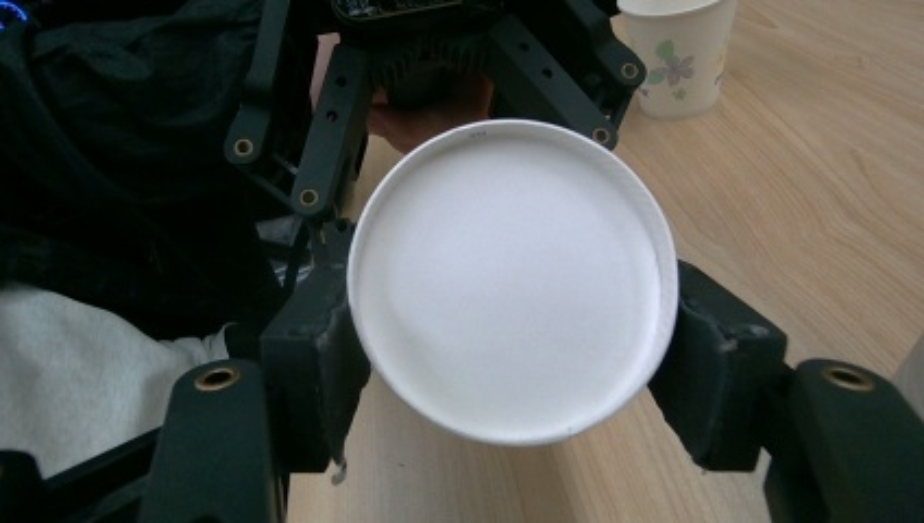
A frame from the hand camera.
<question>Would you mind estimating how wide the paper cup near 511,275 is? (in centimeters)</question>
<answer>5 cm</answer>
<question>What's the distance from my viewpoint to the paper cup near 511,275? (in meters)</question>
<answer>0.08 m</answer>
